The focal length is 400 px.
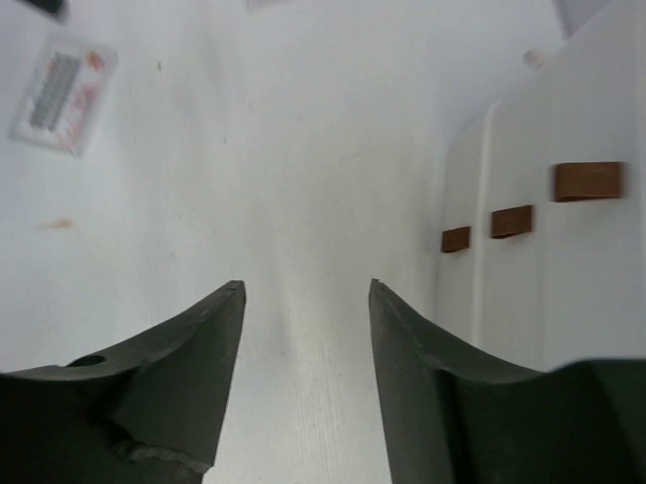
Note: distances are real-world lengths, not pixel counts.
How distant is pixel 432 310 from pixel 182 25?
38.5 cm

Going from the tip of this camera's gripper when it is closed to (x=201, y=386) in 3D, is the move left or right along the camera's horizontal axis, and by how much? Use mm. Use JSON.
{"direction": "left", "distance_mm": 24}

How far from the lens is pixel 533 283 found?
274 millimetres

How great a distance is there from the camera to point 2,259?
0.341 m

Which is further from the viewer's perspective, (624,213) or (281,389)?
(281,389)

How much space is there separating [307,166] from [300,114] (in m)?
0.057

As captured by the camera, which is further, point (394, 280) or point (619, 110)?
point (394, 280)

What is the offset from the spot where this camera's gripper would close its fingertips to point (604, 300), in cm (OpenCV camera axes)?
(16.0, 1.2, 6.4)

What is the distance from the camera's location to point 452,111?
1.417 ft

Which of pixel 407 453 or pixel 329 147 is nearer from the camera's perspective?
pixel 407 453

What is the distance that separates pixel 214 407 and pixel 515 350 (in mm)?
244

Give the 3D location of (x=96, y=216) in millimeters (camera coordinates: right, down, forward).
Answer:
(-207, -29, 359)

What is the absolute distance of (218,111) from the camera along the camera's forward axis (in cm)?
39.2

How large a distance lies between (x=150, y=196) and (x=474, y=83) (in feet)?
1.204

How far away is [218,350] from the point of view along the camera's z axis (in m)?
0.113

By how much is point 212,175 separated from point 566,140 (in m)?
0.294

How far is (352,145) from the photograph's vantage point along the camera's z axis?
408 millimetres

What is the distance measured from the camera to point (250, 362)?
1.174 ft

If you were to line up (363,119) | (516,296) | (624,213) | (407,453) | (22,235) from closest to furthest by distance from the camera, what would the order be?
(407,453) < (624,213) < (516,296) < (22,235) < (363,119)

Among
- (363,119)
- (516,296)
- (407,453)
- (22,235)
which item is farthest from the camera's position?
(363,119)

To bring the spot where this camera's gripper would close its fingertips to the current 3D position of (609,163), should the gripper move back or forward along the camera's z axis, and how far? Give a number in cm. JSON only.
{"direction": "forward", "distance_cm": 6.5}

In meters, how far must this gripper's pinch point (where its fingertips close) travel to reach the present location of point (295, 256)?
0.232

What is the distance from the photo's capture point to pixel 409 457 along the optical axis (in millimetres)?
83

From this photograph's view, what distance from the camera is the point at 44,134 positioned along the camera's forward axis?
1.191 feet

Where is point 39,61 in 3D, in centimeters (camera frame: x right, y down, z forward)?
(-27.1, -17.9, 37.3)

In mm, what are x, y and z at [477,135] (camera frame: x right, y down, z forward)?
(144, -105, 367)

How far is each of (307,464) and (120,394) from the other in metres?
0.338
